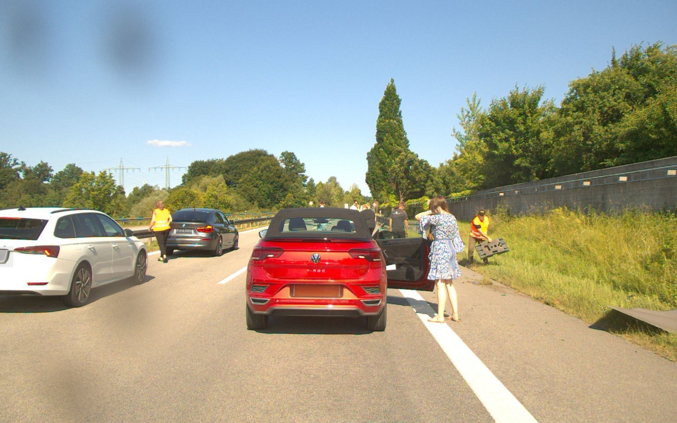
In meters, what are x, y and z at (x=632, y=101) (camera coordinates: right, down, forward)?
(10.53, -3.73, 20.74)

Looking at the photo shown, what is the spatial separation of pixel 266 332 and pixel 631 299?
7.04 meters

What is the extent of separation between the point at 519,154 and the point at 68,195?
58571mm

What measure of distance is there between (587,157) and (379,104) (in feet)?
146

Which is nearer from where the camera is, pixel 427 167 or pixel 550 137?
pixel 550 137

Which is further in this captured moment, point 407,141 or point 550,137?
point 407,141

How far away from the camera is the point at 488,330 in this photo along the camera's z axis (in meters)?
7.41

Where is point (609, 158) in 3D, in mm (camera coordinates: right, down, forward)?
(10233, -1901, 21928)

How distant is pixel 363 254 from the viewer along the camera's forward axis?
274 inches

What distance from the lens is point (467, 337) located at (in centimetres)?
720

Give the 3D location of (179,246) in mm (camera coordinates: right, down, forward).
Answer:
(-4628, 954, 16931)

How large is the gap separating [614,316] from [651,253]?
5388 mm

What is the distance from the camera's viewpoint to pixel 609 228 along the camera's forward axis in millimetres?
16675

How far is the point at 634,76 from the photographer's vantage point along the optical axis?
22.5 meters

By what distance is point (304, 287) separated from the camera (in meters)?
6.99

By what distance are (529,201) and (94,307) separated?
2130cm

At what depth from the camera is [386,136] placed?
63.7 m

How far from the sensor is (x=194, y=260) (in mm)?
17042

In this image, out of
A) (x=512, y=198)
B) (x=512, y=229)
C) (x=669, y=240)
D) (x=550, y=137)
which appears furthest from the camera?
(x=512, y=198)

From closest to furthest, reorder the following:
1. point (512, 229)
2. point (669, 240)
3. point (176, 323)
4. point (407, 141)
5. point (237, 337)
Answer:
point (237, 337)
point (176, 323)
point (669, 240)
point (512, 229)
point (407, 141)

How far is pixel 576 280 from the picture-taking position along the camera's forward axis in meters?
11.7

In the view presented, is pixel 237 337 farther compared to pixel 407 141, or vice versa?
pixel 407 141

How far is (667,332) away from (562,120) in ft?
52.3
